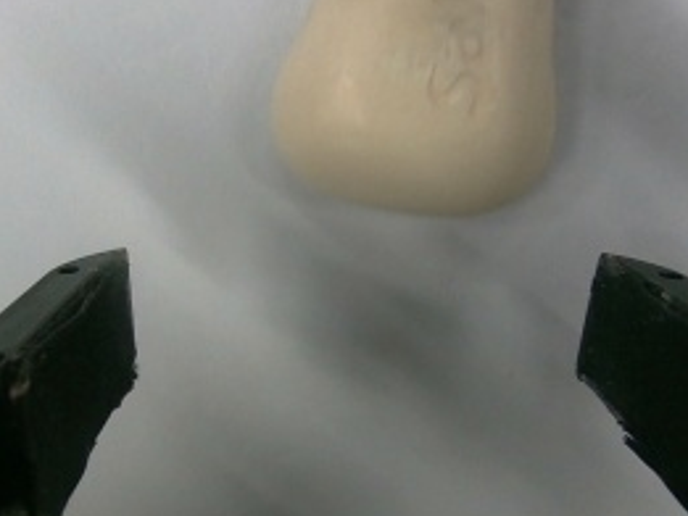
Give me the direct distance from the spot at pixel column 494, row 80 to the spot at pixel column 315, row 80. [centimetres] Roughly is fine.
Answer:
3 centimetres
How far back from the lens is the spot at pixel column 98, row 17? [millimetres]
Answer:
121 millimetres
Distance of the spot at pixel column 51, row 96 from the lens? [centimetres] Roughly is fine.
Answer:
12 centimetres
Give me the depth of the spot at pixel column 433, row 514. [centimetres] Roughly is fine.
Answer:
15 centimetres
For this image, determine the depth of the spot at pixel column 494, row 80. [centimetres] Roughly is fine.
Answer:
9 centimetres
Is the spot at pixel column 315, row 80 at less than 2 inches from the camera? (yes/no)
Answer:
No
